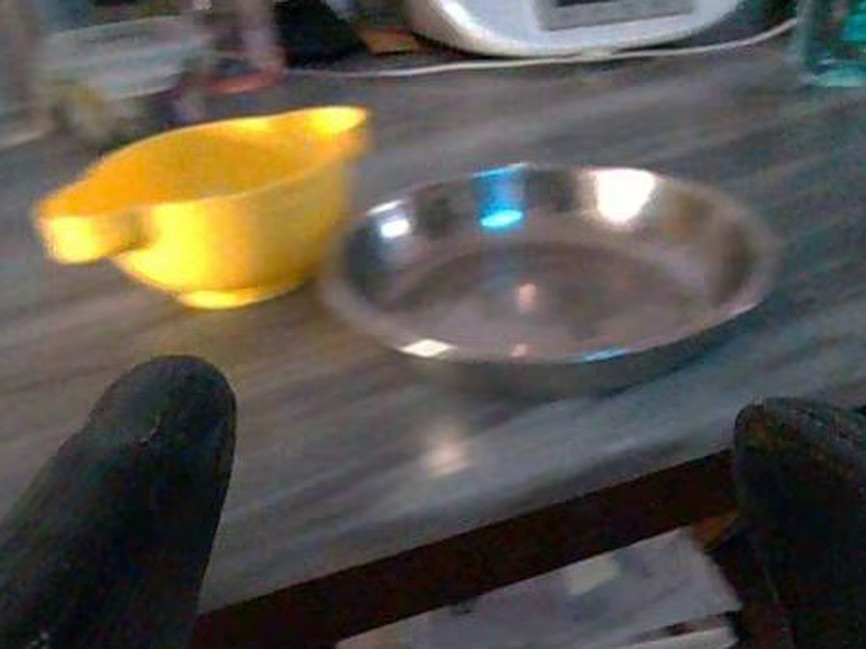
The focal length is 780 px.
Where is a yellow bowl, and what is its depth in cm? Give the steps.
Position in the image: (224, 210)
Opposite edges: (44, 240), (347, 196)
Size in the image = √((347 − 44)² + (240 − 196)²) = 306 px
Real size ≈ 11.3 cm
Depth = focal length × real size / size in the image = 780 × 11.3 / 306 = 28.8 cm
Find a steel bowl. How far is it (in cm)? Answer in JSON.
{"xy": [518, 278], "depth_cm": 31.8}
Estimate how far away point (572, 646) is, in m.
0.70
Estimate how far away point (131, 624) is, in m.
0.07
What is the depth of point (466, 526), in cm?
22.5
